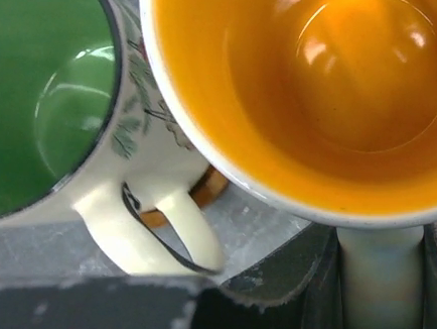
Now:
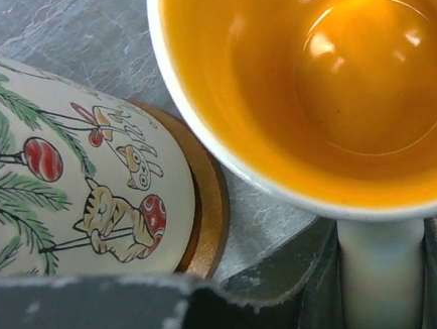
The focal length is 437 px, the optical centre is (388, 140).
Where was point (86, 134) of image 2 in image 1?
hidden
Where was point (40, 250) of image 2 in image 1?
[144, 110]
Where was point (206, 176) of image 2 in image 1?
hidden
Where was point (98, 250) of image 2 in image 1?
[168, 127]
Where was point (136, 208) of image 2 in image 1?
hidden
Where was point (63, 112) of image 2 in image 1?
hidden
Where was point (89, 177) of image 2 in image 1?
hidden
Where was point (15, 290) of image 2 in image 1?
on the gripper
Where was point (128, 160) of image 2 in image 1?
hidden
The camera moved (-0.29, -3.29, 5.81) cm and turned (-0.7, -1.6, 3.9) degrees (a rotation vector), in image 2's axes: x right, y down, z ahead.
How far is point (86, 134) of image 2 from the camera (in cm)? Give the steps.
Same point in image 1: hidden, so can't triangulate
Estimated depth ≈ 12.7 cm
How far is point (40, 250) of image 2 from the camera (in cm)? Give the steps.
Same point in image 1: (144, 110)
Lens distortion: too large to triangulate
Estimated depth ≈ 10.2 cm
